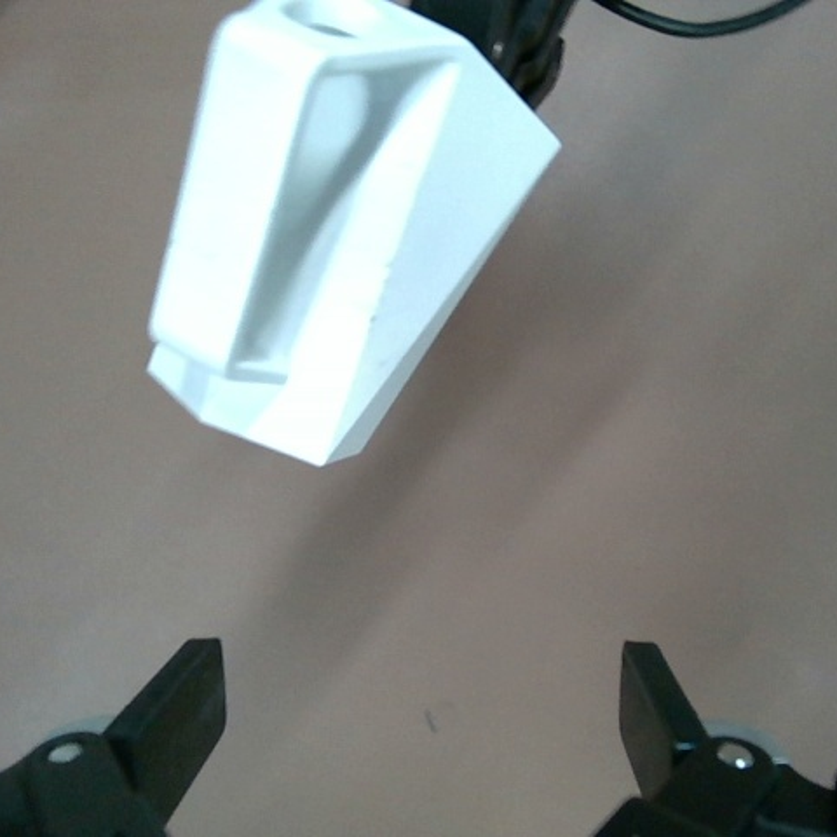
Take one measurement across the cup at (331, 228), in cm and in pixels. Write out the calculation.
Physical span ≈ 9.8 cm
Opposite edges: (191, 136), (452, 307)
Span in the image = √((452 − 191)² + (307 − 136)²) = 312 px
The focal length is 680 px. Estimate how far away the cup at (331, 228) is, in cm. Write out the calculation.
Depth = focal length × physical span ÷ span in the image = 680 × 9.8 ÷ 312 = 21.4 cm
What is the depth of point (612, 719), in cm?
56.4
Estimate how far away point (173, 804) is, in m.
0.128
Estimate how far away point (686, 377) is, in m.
0.586
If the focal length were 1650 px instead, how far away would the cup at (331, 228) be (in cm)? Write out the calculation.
Depth = focal length × physical span ÷ span in the image = 1650 × 9.8 ÷ 312 = 51.8 cm
